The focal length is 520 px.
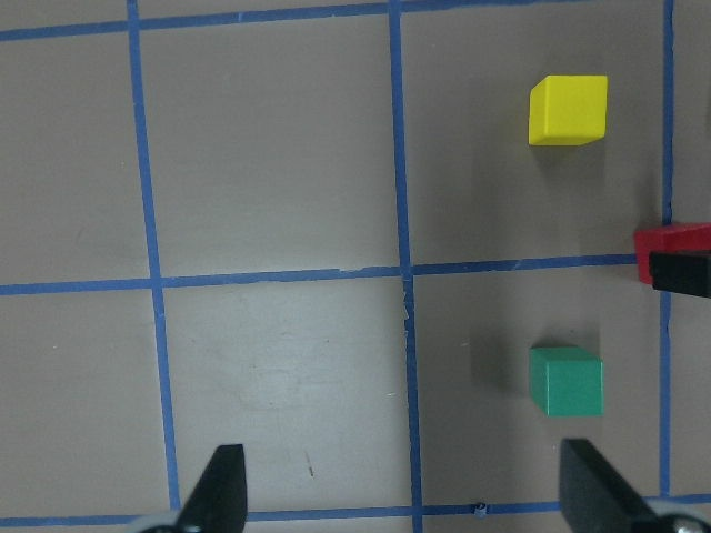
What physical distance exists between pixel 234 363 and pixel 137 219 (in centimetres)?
16.6

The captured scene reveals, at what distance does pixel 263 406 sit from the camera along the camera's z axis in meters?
0.50

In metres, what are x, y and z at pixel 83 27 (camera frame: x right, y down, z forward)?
(-0.252, -0.222, 0.472)

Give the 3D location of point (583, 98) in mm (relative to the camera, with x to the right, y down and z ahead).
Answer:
(184, -139, 420)

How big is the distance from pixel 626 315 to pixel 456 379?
0.556 feet

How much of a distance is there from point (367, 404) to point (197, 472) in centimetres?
18.2

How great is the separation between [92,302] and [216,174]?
173 mm

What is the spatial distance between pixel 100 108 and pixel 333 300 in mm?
281

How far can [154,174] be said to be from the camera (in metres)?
0.48

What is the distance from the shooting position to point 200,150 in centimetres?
48.0

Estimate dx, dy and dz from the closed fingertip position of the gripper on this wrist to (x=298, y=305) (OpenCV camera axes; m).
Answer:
(-0.070, -0.022, 0.331)

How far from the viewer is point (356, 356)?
494 mm

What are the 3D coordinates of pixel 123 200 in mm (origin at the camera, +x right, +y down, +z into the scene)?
(-221, -64, 486)

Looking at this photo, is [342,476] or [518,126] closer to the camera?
[518,126]

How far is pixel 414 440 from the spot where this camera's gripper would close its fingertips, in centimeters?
35.9

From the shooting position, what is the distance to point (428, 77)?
0.47 m

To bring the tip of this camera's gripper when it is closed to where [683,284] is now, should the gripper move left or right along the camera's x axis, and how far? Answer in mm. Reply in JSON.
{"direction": "right", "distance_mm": 209}

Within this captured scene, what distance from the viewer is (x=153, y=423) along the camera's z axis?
0.51 m

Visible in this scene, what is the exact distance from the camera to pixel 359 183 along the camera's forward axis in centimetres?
47.9

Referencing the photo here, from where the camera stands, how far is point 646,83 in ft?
1.52

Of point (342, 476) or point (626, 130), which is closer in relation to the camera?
point (626, 130)

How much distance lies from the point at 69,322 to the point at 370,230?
305mm

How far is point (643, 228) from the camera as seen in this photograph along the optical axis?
475mm

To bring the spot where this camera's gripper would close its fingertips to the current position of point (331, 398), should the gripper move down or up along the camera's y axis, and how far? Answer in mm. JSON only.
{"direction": "down", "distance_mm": 68}
